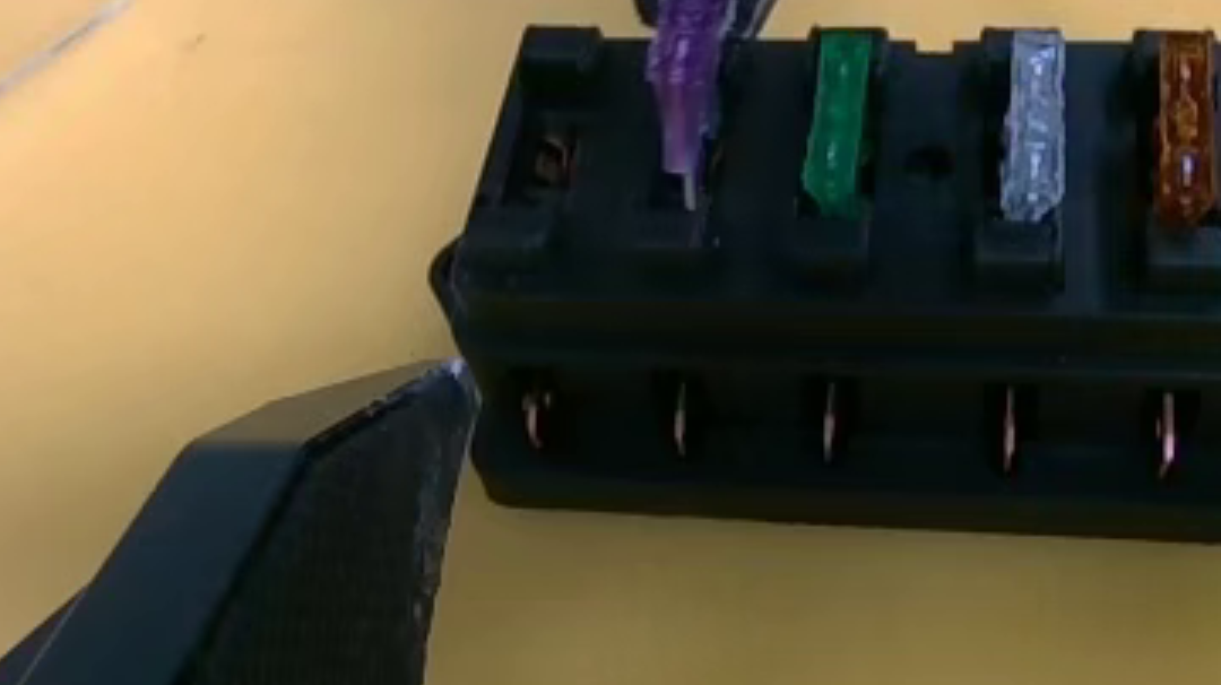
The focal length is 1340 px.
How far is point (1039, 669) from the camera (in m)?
0.128
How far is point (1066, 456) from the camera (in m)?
0.131
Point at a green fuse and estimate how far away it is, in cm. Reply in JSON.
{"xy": [842, 49], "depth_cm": 12.9}
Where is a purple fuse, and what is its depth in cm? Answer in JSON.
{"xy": [693, 28], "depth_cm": 11.1}
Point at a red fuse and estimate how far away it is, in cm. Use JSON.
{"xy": [1188, 181], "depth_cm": 11.9}
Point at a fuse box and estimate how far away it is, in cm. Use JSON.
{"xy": [1022, 283], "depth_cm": 11.9}
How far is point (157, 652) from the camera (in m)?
0.061
